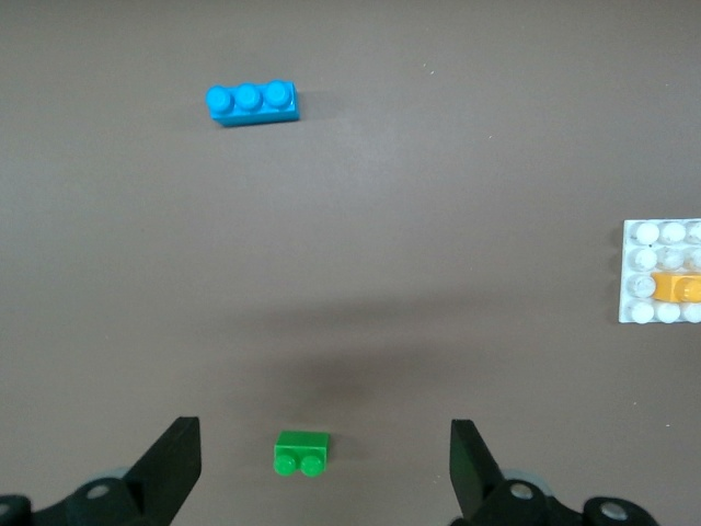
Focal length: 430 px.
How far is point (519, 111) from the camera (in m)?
0.496
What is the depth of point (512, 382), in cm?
53.8
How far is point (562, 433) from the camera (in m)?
0.547
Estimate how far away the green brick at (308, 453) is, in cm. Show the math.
Actual size ≈ 6.4 cm
Edges: (274, 452), (328, 455)
Size in the image = √((328 − 274)² + (455 − 452)²) = 54 px
Depth = focal length × actual size ÷ size in the image = 430 × 6.4 ÷ 54 = 51.0 cm
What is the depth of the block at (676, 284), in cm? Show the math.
Actual size ≈ 3.5 cm
Edges: (676, 273), (676, 302)
Size in the image = 302 − 273 = 29 px
Depth = focal length × actual size ÷ size in the image = 430 × 3.5 ÷ 29 = 51.9 cm
